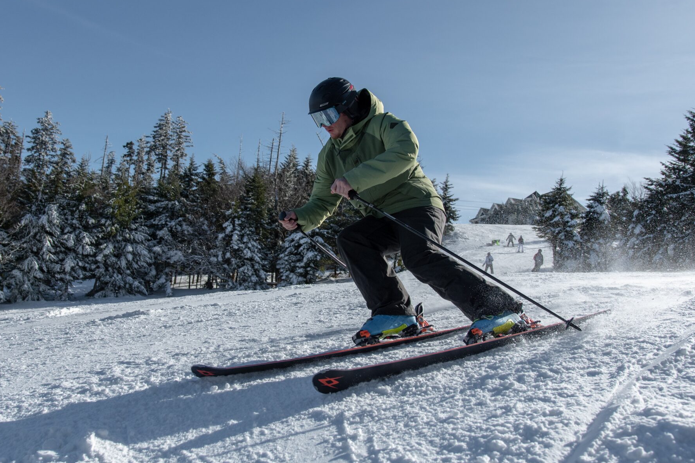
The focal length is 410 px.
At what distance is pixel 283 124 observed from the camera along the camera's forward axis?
1527 inches

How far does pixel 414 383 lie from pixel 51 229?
112 ft

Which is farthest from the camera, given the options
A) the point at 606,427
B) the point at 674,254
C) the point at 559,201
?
the point at 559,201

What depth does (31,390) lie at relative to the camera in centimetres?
216

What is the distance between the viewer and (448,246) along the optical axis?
41.8 meters

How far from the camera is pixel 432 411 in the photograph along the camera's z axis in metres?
1.53

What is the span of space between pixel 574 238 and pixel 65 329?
35.7m

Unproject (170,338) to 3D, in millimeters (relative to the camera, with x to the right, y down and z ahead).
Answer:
(-1538, 929, 3593)

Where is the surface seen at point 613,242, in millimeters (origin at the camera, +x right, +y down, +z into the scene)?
(23510, 971, 36606)

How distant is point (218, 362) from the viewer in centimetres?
261

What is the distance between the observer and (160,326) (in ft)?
14.8

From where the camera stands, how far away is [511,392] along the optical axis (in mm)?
1592

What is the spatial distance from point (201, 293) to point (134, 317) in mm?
25561

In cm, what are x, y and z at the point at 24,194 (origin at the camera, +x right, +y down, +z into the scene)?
(-2342, -266, 2991)

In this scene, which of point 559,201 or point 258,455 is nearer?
point 258,455

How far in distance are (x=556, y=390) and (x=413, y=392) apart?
1.79 ft

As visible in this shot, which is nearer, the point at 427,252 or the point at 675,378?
the point at 675,378

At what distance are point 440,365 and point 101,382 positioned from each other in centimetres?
176

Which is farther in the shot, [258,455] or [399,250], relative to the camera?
[399,250]

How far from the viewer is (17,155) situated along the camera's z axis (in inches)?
1888

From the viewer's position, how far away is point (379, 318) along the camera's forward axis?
274 centimetres

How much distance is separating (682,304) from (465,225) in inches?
2125

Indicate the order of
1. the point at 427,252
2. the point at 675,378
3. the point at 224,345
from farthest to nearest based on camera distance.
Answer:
the point at 224,345 → the point at 427,252 → the point at 675,378
